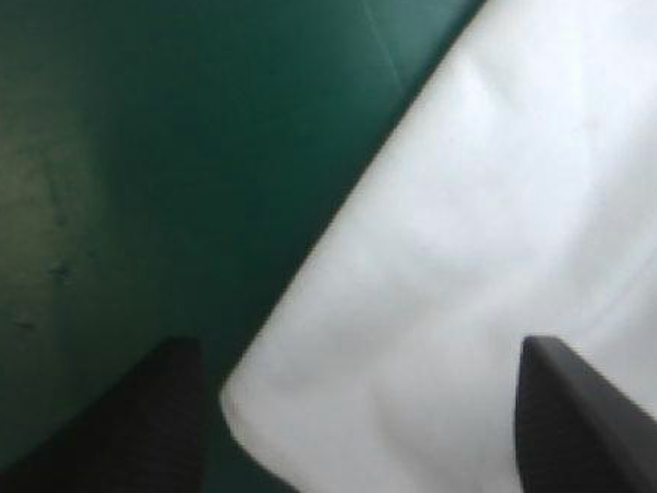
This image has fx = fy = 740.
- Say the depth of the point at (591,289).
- Its depth is about 149 millimeters.
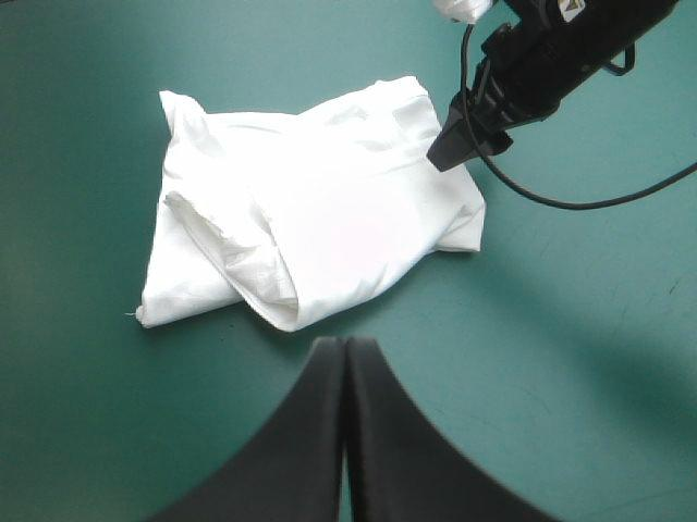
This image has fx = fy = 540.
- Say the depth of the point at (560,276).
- Its depth is about 468 millimeters.
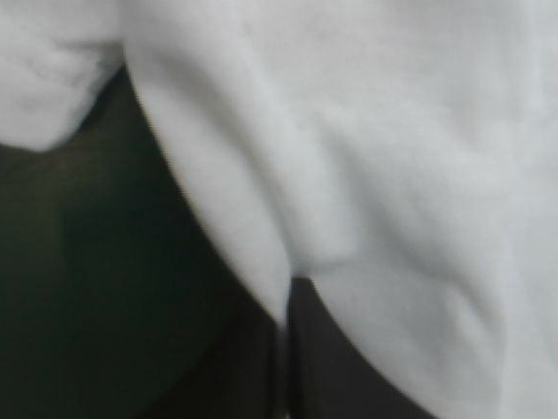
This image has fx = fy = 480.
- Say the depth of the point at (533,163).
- Its depth is about 111 millimeters.
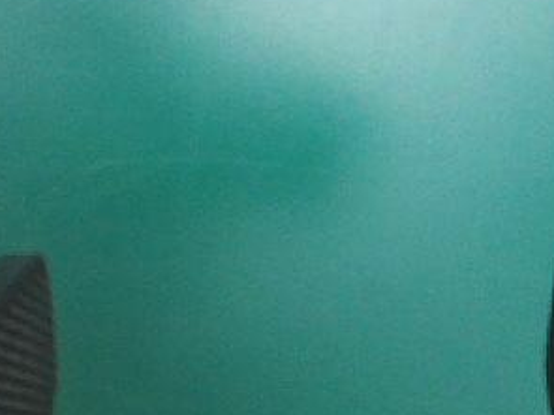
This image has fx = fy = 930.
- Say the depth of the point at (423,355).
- Its depth is about 201 millimeters.
